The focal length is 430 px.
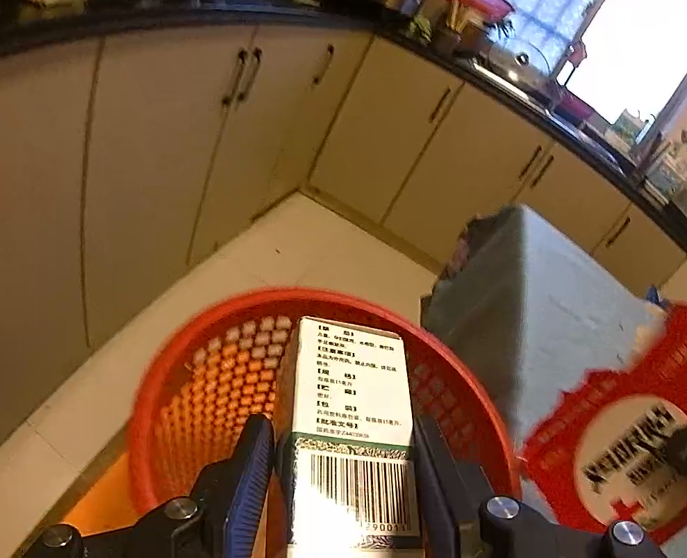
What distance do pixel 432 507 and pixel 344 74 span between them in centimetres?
145.2

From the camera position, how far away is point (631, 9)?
134.1cm

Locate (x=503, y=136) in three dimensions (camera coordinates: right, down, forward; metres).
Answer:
(0.547, -0.499, 1.344)

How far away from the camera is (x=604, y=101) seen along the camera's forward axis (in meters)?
1.604

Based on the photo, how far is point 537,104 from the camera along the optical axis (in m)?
1.444

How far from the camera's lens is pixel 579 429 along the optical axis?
0.150 metres

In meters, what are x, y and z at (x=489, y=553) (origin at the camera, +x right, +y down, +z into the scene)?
(0.028, 0.051, 0.065)

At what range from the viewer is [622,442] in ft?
0.445

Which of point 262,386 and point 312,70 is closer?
point 262,386

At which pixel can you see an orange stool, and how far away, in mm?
(96,513), 246 mm

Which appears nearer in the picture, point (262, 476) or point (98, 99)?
point (262, 476)

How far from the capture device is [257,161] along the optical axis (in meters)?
1.161

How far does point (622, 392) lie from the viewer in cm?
14.3

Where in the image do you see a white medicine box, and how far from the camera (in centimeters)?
[353,451], 10.1 centimeters

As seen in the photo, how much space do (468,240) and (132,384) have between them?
2.550 ft

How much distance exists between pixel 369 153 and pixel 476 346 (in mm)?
1289

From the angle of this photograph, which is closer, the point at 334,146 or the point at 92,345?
the point at 92,345

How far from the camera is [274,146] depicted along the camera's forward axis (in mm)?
1210

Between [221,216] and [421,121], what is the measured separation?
775 mm

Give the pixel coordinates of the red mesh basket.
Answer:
(200, 402)

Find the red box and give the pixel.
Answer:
[651,444]
